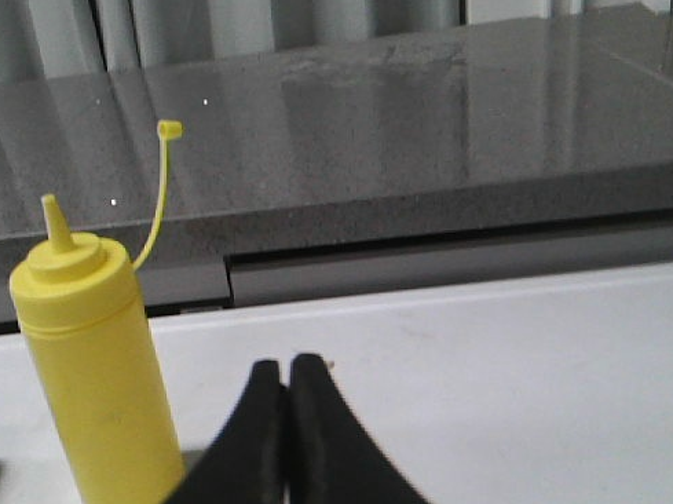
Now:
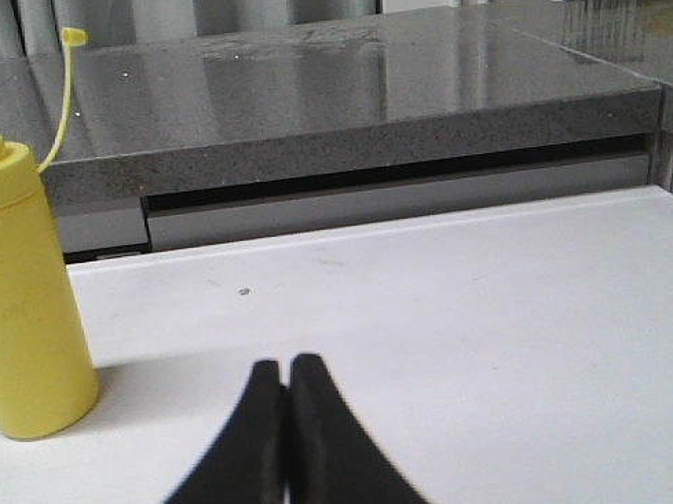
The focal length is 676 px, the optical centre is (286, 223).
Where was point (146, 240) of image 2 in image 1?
[228, 294]
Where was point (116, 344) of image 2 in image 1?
[202, 422]
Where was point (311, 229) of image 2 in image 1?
[396, 286]
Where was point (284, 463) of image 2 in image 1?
on the gripper
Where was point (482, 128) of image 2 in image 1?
[586, 192]
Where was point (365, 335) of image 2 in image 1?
[458, 430]
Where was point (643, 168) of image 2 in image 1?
out of view
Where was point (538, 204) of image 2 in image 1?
[644, 269]
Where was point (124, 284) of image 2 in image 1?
[207, 345]
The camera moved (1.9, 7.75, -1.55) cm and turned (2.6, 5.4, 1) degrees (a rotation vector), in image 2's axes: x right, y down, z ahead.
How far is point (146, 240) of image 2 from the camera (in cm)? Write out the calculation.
Match in image 1: (228, 294)
Lens distortion: small
With the camera's turn undone = (228, 294) rotated by (-2.6, -5.4, -1) degrees = (164, 328)
Shift in y = 328 − 240 = 88 px
Pixels from centre = 328 − 223 = 105 px
Depth = (focal length × move down − pixels from centre × move ahead) ÷ shift = (676 × 7.75 − 105 × (-1.55)) ÷ 88 = (5239 − (-162.75)) ÷ 88 = 5401.75 ÷ 88 = 61.4 cm
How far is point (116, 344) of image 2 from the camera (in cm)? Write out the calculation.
Match in image 1: (202, 422)
Lens distortion: small
With the camera's turn undone = (202, 422) rotated by (-2.6, -5.4, -1) degrees = (138, 461)
Shift in y = 461 − 344 = 117 px
Pixels from centre = 461 − 223 = 238 px
Depth = (focal length × move down − pixels from centre × move ahead) ÷ shift = (676 × 7.75 − 238 × (-1.55)) ÷ 117 = (5239 − (-368.9)) ÷ 117 = 5607.9 ÷ 117 = 47.9 cm
